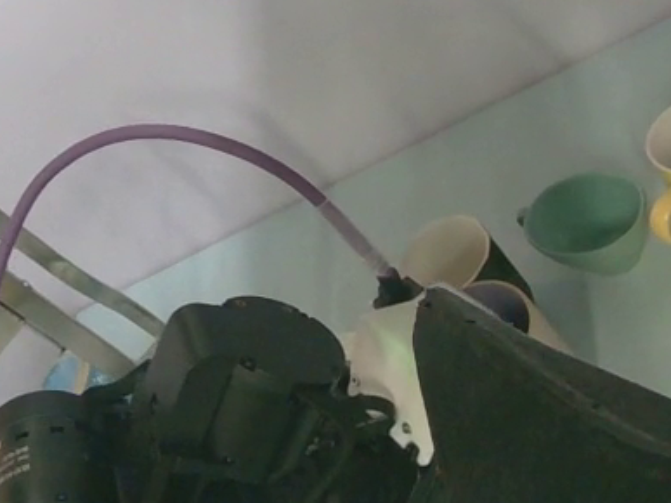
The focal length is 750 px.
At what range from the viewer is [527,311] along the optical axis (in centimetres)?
55.6

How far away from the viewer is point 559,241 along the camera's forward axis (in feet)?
2.22

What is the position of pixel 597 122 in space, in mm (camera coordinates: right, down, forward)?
(252, -128, 780)

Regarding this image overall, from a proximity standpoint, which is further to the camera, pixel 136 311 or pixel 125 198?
pixel 125 198

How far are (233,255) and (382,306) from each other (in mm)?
667

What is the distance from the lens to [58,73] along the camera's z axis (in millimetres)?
844

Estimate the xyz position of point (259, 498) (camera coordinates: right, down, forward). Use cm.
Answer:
(-3.3, 10.3, 31.8)

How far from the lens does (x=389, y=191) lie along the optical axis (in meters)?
0.91

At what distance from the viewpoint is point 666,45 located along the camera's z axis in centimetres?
78.4

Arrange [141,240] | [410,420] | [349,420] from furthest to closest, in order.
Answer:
[141,240], [410,420], [349,420]

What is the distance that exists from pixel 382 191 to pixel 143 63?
320 mm

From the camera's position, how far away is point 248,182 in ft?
3.22

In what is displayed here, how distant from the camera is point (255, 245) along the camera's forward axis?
3.286 feet

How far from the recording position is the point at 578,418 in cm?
9.1

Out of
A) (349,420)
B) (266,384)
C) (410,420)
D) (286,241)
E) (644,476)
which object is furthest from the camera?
(286,241)

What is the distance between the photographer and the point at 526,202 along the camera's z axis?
2.536 ft

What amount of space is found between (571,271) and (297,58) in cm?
36.7

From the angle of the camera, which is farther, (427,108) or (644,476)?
(427,108)

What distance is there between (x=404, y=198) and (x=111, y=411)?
0.60 meters

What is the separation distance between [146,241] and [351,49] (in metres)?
0.43

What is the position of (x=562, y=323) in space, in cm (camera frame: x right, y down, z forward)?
(18.6, 5.9, 67.0)

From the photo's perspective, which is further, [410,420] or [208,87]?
[208,87]

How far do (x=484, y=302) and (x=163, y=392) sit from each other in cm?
34.1
